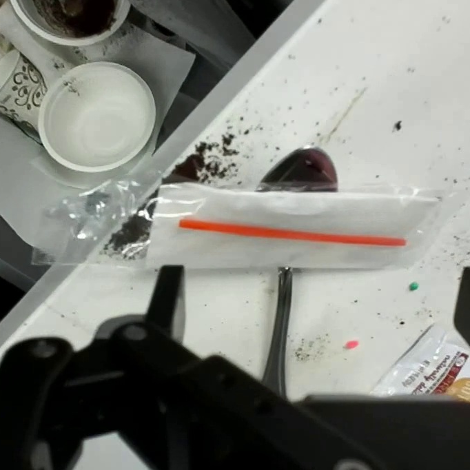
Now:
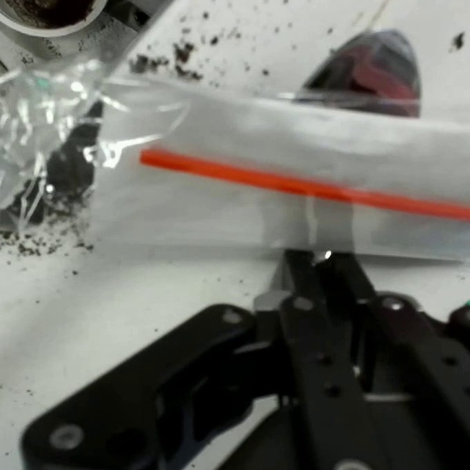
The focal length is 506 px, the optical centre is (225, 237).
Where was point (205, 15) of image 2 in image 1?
[241, 118]
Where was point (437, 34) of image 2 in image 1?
[384, 123]
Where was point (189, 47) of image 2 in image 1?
[231, 136]
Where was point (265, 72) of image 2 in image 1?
[277, 148]
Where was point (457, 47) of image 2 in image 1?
[397, 129]
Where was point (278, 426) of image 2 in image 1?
on the gripper
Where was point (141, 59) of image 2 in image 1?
[202, 144]
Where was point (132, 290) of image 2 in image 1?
[191, 280]
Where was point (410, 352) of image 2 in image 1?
on the gripper
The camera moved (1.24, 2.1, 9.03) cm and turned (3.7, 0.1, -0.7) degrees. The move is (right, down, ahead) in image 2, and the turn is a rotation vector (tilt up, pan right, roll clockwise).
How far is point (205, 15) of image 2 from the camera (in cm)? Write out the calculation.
In image 1: (241, 118)
Lens distortion: small
With the camera's turn undone = (241, 118) rotated by (-3.7, -0.1, 0.7) degrees = (241, 152)
Disparity in y = 152 - 15 = 137 px
Pixels from centre = 152 - 237 = -85 px
Depth = (focal length × move down - pixels from centre × move ahead) / disparity = (506 × 2.1 - (-85) × 9.03) / 137 = (1062.6 - (-767.55)) / 137 = 1830.15 / 137 = 13.4 cm
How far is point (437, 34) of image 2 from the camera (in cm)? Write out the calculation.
In image 1: (384, 123)
Lens distortion: small
With the camera's turn undone = (384, 123) rotated by (-3.7, -0.1, 0.7) degrees = (382, 159)
Disparity in y = 159 - 34 = 125 px
Pixels from centre = 159 - 237 = -78 px
Depth = (focal length × move down - pixels from centre × move ahead) / disparity = (506 × 2.1 - (-78) × 9.03) / 125 = (1062.6 - (-704.34)) / 125 = 1766.94 / 125 = 14.1 cm
